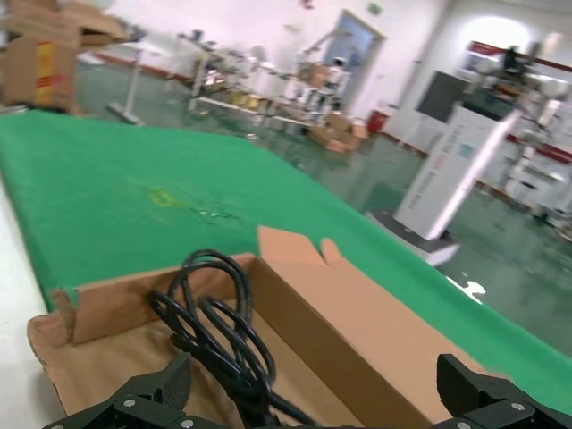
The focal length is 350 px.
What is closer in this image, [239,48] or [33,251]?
[33,251]

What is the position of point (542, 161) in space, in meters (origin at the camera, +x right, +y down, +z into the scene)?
(3.722, -0.810, 5.071)

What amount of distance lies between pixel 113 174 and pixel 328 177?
3.284 meters

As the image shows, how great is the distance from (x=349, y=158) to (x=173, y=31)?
2.728m

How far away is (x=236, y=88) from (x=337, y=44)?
88.14 inches

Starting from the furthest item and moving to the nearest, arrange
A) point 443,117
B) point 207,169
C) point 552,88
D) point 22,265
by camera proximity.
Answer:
point 443,117 > point 552,88 > point 207,169 > point 22,265

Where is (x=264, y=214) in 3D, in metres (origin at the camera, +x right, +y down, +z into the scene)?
(-0.038, -0.004, 0.589)

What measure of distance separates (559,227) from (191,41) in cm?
555.0

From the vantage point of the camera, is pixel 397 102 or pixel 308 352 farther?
pixel 397 102

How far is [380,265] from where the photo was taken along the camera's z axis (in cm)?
58.4

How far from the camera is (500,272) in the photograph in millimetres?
3037

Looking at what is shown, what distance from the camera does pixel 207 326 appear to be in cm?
32.7

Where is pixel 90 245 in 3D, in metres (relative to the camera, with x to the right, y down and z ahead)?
(-0.206, 0.030, 0.363)

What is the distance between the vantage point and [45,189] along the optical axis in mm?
415

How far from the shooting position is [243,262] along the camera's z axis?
36.1 cm

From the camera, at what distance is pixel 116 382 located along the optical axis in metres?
0.248

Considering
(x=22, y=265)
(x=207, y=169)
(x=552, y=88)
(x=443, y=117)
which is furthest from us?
(x=443, y=117)

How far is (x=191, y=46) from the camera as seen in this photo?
4.482m

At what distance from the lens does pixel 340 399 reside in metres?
0.312

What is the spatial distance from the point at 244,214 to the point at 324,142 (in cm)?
447.5

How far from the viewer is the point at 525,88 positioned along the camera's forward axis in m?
2.120

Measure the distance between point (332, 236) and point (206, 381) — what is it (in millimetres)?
382

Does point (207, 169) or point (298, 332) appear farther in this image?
point (207, 169)
